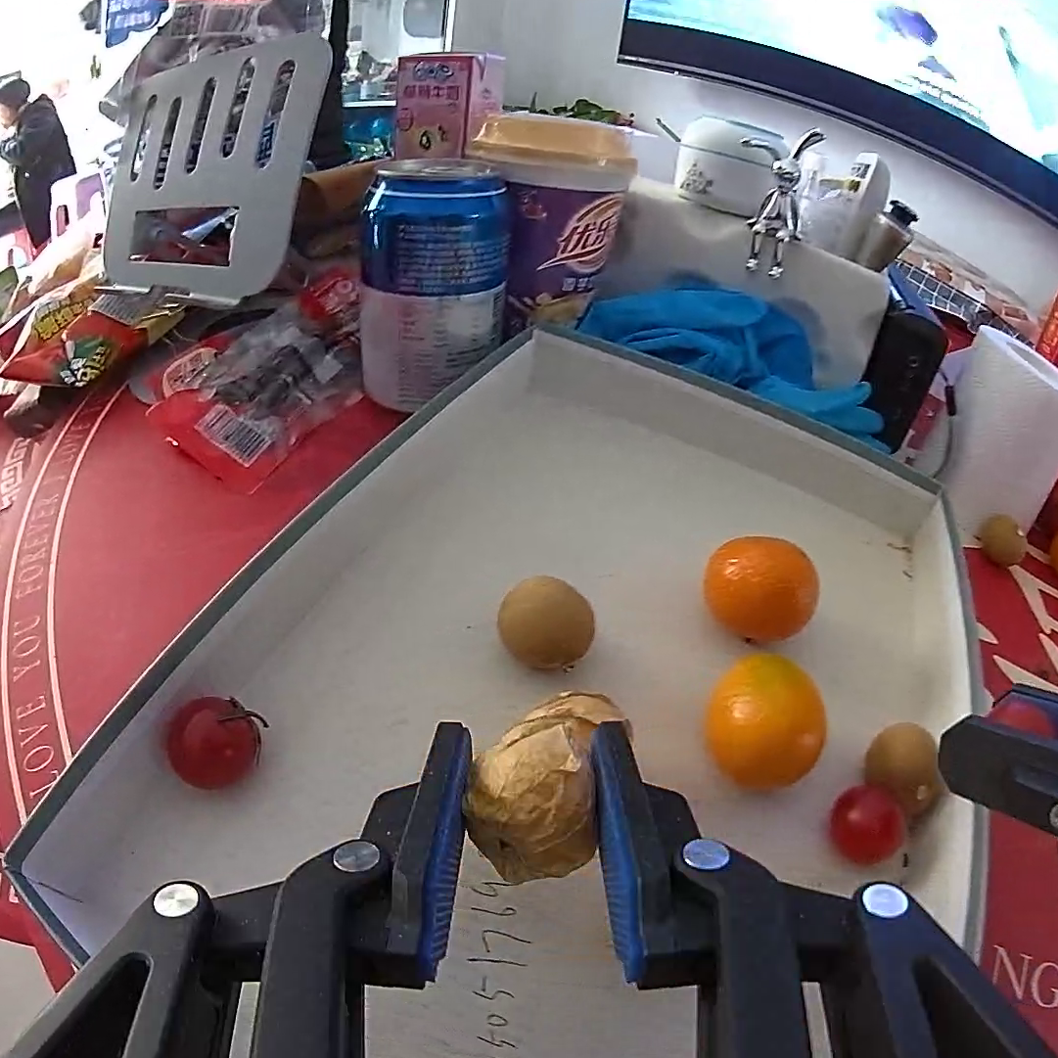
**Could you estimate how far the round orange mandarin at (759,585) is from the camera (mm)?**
approximately 169 millimeters

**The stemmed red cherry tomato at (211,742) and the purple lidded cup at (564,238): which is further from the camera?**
the purple lidded cup

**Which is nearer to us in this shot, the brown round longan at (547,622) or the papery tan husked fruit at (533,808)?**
the papery tan husked fruit

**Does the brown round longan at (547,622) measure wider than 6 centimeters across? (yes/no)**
no

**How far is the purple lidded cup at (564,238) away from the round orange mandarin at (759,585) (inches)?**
approximately 7.0 inches

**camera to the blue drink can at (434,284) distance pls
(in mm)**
approximately 212 millimeters

